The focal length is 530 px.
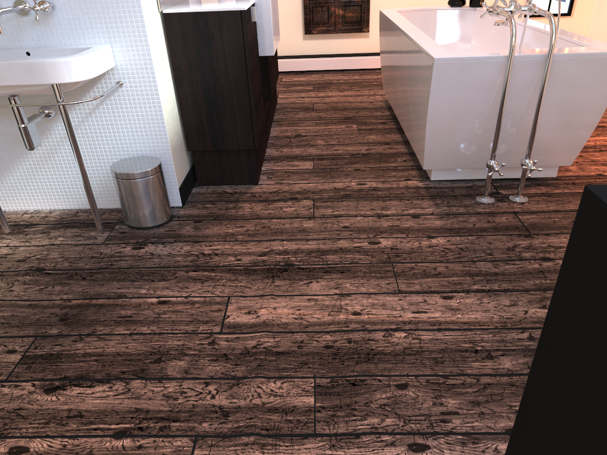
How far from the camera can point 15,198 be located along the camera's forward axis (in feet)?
8.41

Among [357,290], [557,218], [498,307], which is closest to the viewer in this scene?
[498,307]

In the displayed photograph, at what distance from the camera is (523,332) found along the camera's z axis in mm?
1654

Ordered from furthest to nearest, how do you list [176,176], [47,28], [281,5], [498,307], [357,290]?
[281,5] → [176,176] → [47,28] → [357,290] → [498,307]

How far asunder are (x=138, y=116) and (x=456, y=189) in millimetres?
1554

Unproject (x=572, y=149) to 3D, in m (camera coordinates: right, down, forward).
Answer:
(1.29, -0.48, 2.52)

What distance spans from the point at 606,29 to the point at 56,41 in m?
4.95

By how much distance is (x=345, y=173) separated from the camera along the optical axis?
2882 millimetres

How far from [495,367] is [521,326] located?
224mm

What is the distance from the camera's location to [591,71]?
7.27ft

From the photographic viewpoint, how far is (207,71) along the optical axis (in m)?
2.46

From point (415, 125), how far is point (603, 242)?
2180mm

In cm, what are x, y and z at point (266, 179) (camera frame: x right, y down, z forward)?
(-20, -37, 284)

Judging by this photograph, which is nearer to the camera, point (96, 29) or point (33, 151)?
point (96, 29)

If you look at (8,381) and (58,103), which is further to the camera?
(58,103)

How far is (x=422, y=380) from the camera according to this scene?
1.49 meters

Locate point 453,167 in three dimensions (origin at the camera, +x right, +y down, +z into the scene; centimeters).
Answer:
(75, -41, 262)

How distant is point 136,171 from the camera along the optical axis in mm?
2218

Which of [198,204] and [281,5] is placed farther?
[281,5]

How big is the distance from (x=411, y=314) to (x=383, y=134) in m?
1.97

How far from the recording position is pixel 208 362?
159cm

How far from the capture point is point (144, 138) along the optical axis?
2382 millimetres

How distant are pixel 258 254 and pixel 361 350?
70 cm
